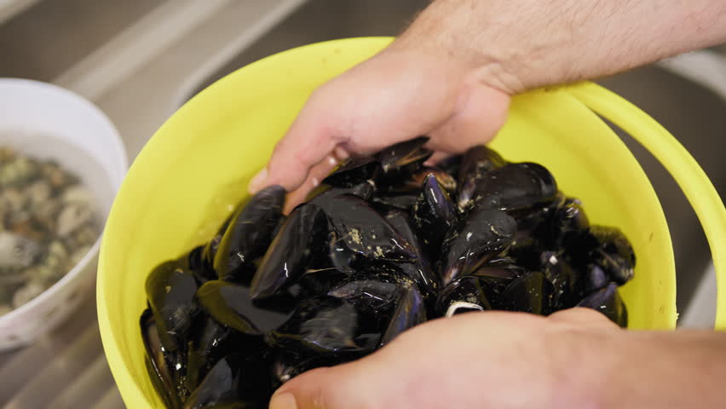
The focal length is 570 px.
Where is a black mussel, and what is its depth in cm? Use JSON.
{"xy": [325, 329], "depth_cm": 27.7}
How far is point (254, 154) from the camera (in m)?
0.402
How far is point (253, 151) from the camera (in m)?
0.400
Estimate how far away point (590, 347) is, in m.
0.214
